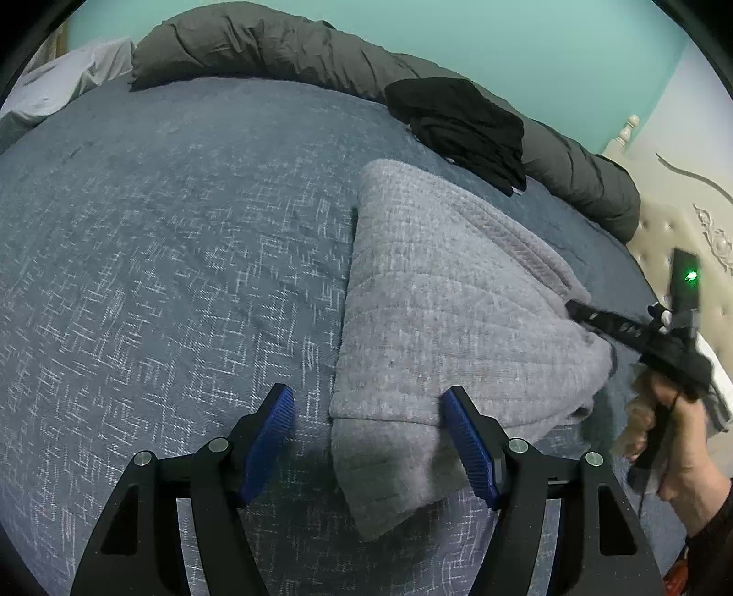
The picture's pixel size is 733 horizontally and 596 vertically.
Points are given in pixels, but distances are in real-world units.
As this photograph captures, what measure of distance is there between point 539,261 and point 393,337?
0.539 ft

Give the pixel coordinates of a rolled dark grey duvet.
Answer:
(274, 46)

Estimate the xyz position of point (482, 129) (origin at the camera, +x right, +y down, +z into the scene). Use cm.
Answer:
(26.7, -41.2, 50.9)

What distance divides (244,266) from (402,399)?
0.13 metres

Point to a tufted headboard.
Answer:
(677,239)

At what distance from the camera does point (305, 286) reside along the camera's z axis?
18.1 centimetres

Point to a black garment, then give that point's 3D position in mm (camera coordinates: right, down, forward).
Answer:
[463,123], at (198, -378, 457)

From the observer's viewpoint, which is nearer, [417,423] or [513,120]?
[417,423]

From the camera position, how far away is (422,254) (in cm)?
14.8

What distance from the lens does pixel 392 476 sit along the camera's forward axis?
10.6 centimetres

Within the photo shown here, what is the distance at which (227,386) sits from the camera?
0.13m

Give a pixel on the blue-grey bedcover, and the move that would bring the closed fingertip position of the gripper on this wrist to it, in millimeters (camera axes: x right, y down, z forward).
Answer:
[160,252], offset (-144, -73, 21)

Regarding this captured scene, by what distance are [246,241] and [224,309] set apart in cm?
6.0

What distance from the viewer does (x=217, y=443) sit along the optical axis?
0.227ft

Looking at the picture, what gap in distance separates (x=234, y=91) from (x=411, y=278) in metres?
0.54

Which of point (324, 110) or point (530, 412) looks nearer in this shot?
point (530, 412)

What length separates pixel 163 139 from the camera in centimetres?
22.6

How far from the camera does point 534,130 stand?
0.59 meters

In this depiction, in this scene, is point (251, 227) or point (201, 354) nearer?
point (201, 354)

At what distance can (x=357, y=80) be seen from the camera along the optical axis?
0.48 m

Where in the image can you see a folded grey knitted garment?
(458, 298)

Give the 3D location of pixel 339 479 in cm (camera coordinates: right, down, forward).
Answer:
(-1.4, 8.4, 11.6)

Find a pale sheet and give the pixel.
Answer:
(60,87)
